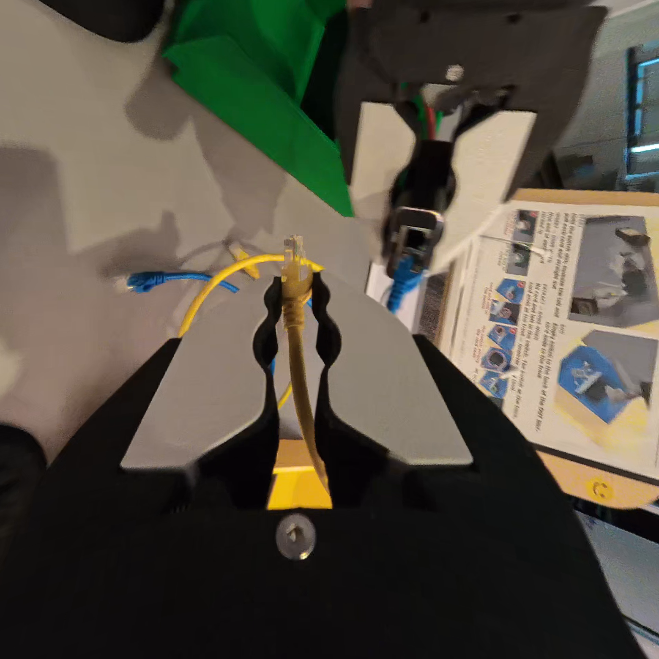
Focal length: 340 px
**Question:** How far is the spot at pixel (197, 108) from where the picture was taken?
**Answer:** Approximately 28.4cm.

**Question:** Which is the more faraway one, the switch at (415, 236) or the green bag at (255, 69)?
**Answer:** The green bag, by depth.

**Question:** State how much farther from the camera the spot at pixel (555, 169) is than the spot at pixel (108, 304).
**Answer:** About 451.5cm.

